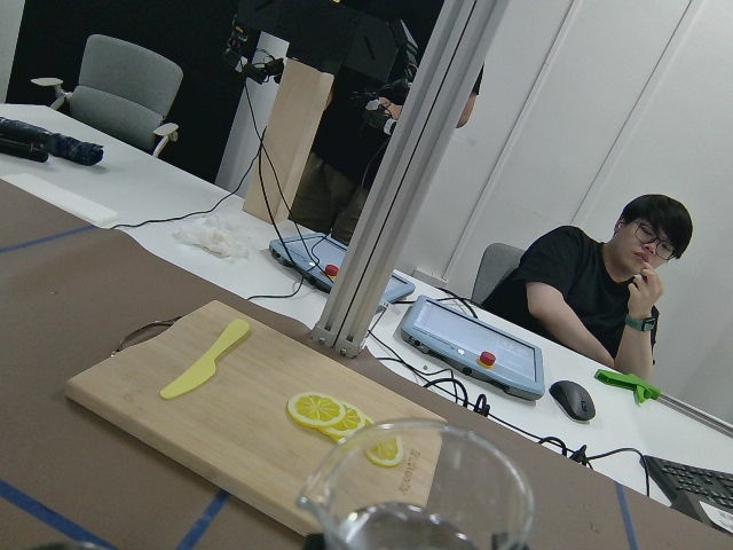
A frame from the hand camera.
How far off is the spot at pixel <593, 402> from whoever took this picture? Answer: 1099 mm
From the camera's point of view, is the spot at pixel <147, 366> more than 900 mm away? (Y/N) Answer: N
I'm trying to figure out if the spot at pixel <363, 260> or the spot at pixel <128, 201> is closer to the camera. Which? Answer: The spot at pixel <363, 260>
Would you say the spot at pixel <167, 444> lies more than 200 mm from where the camera is? (Y/N) Answer: Y
